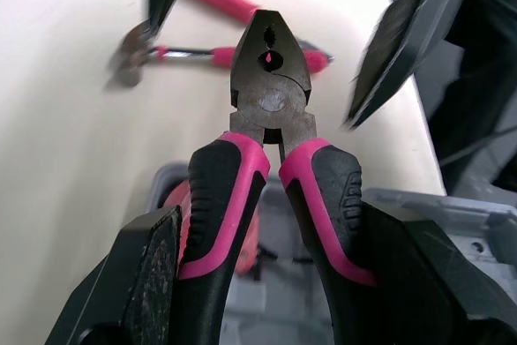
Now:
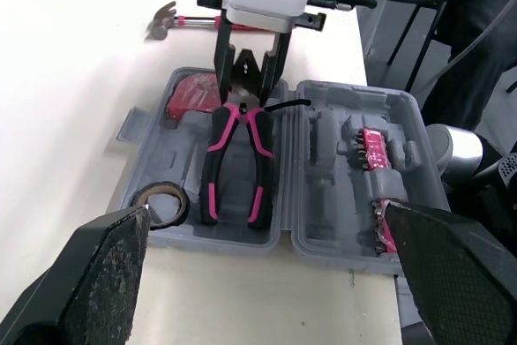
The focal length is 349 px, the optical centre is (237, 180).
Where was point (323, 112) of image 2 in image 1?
hidden
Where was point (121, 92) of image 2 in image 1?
[68, 199]
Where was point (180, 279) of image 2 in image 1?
out of view
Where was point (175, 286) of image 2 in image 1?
out of view
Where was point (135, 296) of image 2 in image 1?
on the gripper
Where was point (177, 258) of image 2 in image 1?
out of view
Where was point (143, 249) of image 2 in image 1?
on the gripper
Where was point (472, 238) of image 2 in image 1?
on the gripper
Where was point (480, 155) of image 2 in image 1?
out of view
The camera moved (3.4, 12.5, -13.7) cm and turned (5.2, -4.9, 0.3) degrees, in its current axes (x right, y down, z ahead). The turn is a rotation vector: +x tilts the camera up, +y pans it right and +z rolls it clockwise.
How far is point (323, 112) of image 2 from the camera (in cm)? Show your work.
Match in image 1: hidden, so can't triangulate
Depth by eye ≈ 32.0 cm
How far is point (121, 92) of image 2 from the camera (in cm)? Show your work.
Match in image 1: (68, 199)
Lens distortion: small
With the camera's turn undone = (68, 199) rotated by (-5.2, 4.9, -0.3) degrees = (102, 231)
Disparity in y = 231 − 92 = 139 px
Pixels from centre = 231 − 180 = 51 px
Depth = (focal length × move down − pixels from centre × move ahead) / disparity = (349 × 12.5 − 51 × (-13.7)) / 139 = (4362.5 − (-698.7)) / 139 = 5061.2 / 139 = 36.4 cm
